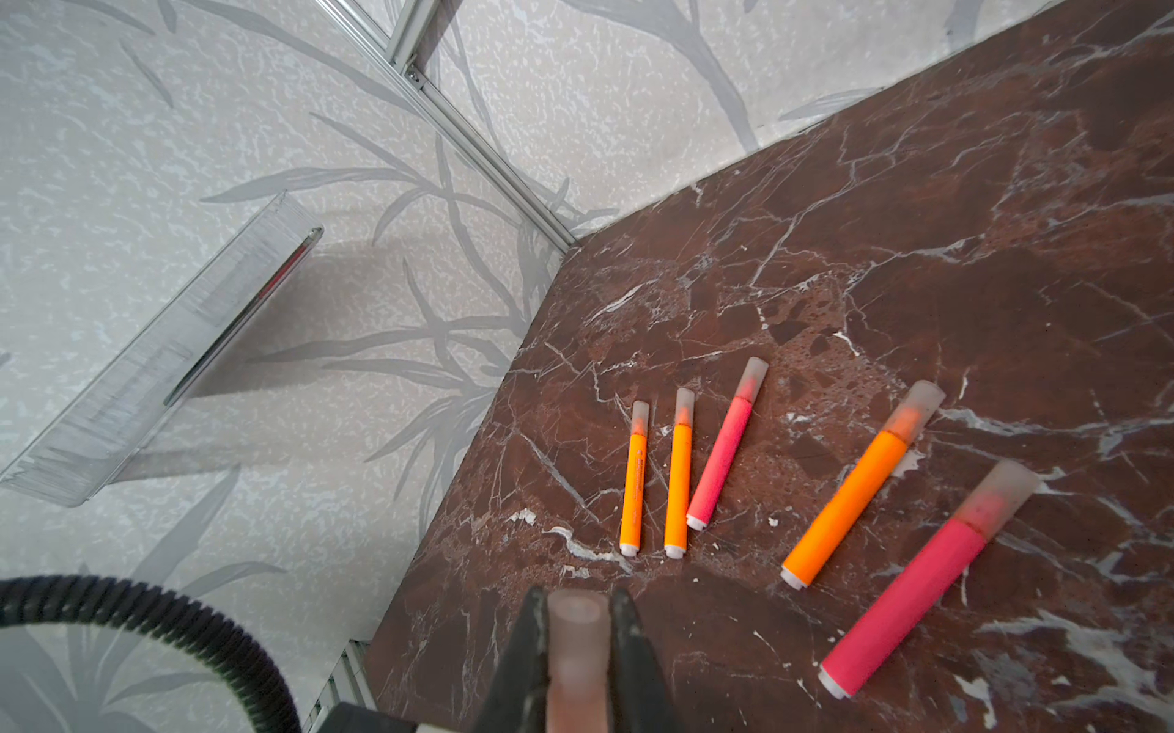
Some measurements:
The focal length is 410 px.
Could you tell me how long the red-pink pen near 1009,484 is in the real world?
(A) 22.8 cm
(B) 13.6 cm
B
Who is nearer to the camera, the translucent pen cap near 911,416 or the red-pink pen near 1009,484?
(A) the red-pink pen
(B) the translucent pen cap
A
